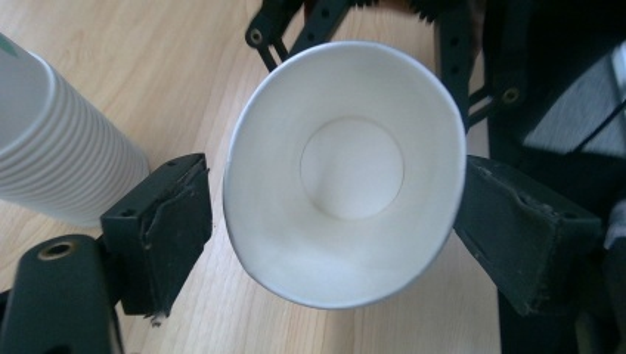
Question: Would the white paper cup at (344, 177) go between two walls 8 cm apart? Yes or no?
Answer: yes

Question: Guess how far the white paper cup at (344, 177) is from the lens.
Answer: Somewhere near 11.2 cm.

